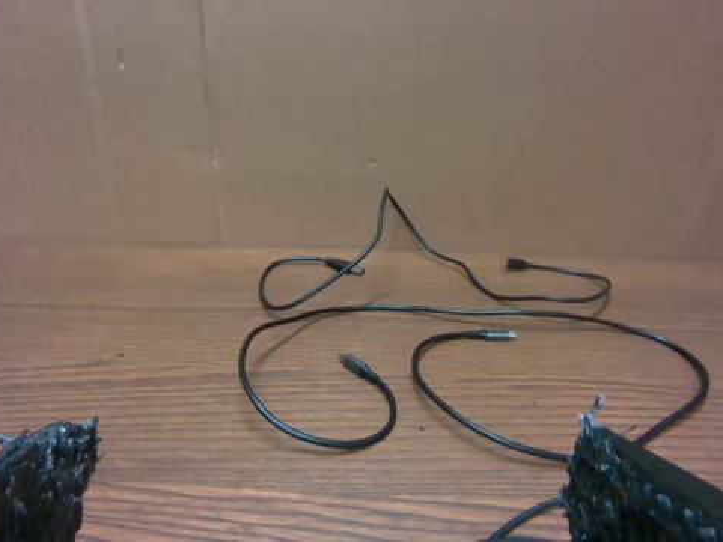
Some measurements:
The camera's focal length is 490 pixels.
Find the distance between the point at x=612, y=330 and the camera. Use cm.
47.7 cm
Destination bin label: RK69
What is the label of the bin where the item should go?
The item should go in the bin labelled RK69.
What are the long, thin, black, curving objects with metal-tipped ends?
Cables
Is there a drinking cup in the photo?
No
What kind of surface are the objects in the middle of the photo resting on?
A wooden surface
How far off is the cardboard wall at x=538, y=104 from whoever took this picture? Use cm.
55.7 cm
